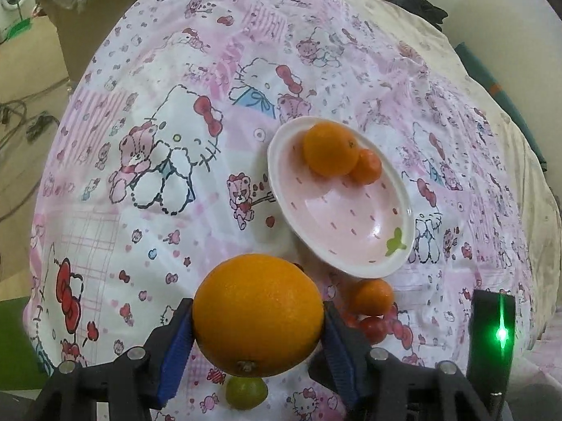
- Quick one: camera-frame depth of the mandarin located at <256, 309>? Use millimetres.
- 90mm.
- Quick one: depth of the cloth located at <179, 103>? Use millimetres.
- 206mm.
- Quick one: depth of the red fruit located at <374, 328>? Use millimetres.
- 212mm.
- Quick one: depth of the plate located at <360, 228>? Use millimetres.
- 267mm.
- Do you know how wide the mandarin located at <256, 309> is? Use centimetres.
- 5.5cm.
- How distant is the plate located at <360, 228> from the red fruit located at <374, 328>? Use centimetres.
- 11.2cm.
